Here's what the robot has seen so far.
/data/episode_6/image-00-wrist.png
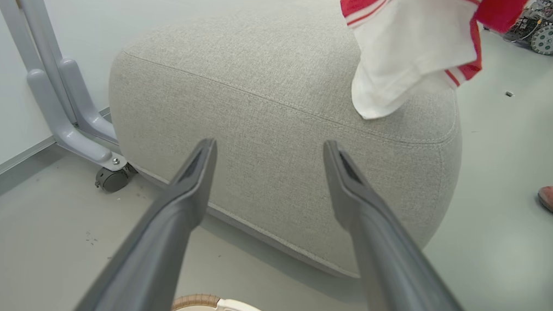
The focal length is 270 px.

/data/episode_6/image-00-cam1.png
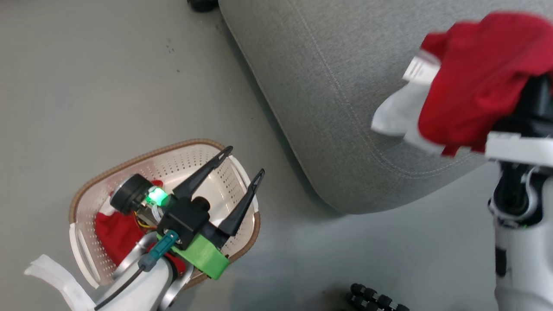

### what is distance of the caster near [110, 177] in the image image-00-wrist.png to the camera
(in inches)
about 22.2 in

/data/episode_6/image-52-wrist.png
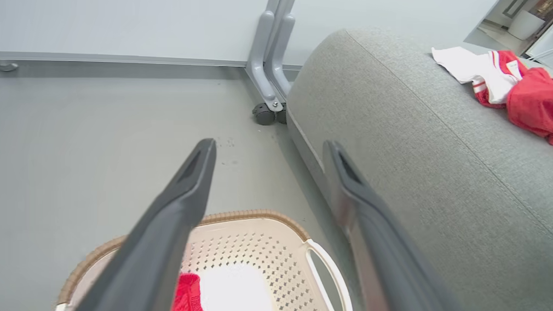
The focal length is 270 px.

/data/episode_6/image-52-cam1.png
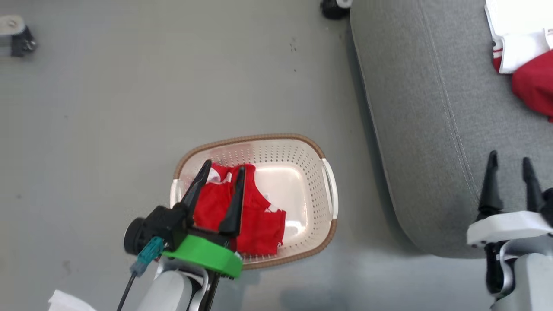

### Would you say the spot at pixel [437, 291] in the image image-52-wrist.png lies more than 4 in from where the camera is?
no

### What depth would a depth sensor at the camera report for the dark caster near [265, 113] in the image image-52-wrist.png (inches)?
about 27.9 in

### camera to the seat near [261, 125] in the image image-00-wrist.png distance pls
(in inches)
about 13.0 in

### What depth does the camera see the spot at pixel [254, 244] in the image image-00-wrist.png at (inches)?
about 21.2 in

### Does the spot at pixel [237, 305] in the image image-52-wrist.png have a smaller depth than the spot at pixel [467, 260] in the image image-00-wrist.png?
yes

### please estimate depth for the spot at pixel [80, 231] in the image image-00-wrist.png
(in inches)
about 19.9 in

